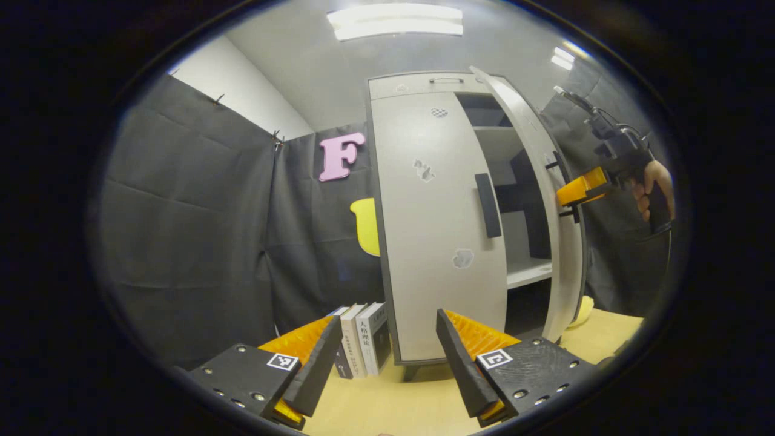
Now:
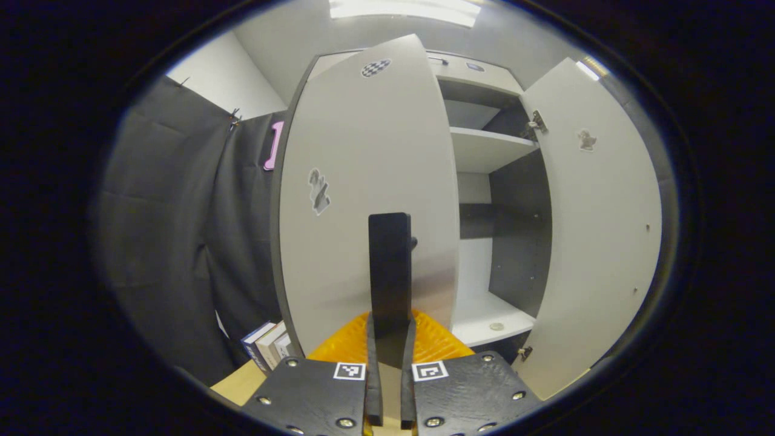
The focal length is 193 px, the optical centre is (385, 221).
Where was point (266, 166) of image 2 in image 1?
[322, 178]
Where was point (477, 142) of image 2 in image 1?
[497, 136]
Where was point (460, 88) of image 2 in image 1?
[475, 99]
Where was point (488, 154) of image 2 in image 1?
[506, 147]
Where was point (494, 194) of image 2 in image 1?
[517, 176]
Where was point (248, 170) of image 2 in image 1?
[304, 182]
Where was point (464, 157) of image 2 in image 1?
[488, 149]
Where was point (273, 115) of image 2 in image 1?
[317, 134]
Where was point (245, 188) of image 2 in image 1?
[304, 198]
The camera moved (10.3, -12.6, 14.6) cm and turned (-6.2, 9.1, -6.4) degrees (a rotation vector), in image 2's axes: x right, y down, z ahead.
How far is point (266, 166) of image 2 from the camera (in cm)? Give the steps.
Same point in image 1: (322, 178)
Lens distortion: too large to triangulate
Estimated depth ≈ 77.4 cm
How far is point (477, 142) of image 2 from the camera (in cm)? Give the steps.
Same point in image 1: (497, 136)
Lens distortion: too large to triangulate
Estimated depth ≈ 34.8 cm
